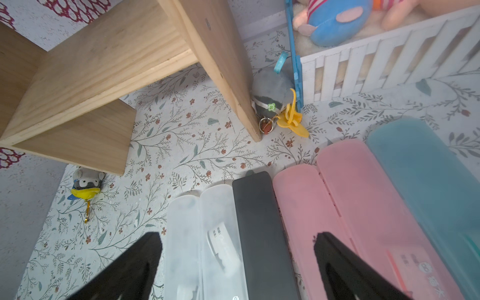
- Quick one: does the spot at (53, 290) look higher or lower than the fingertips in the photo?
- lower
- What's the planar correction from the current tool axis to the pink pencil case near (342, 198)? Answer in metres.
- 0.155 metres right, then 0.088 metres down
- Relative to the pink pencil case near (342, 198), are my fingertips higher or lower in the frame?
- lower
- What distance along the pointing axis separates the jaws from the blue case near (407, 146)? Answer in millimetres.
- roughly 157 millimetres
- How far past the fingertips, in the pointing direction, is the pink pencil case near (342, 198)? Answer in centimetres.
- roughly 13.1 centimetres
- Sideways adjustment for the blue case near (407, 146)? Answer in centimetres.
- 24.4 centimetres right
